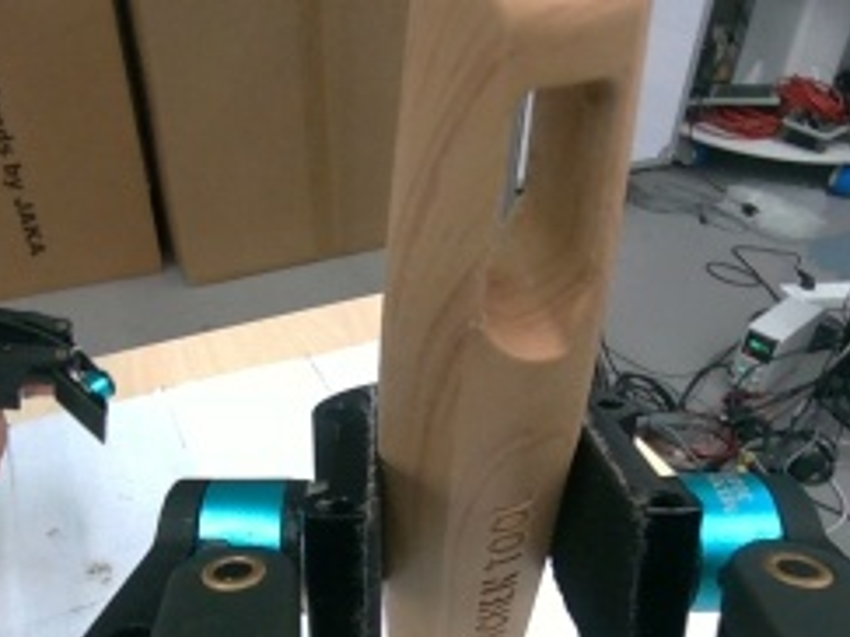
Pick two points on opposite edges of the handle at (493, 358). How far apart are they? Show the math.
Actual size ≈ 2.2 cm
Edge pixels: (382, 347), (591, 369)
Size in pixels = √((591 - 382)² + (369 - 347)²) = 210 px
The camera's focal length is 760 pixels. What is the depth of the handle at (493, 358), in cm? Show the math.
Distance = focal length · actual size / size in pixels = 760 · 2.2 / 210 = 8.0 cm
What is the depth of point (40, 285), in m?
1.96
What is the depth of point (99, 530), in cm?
51.9
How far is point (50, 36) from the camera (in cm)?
162.2
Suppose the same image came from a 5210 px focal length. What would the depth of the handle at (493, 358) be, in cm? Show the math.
Distance = focal length · actual size / size in pixels = 5210 · 2.2 / 210 = 54.6 cm
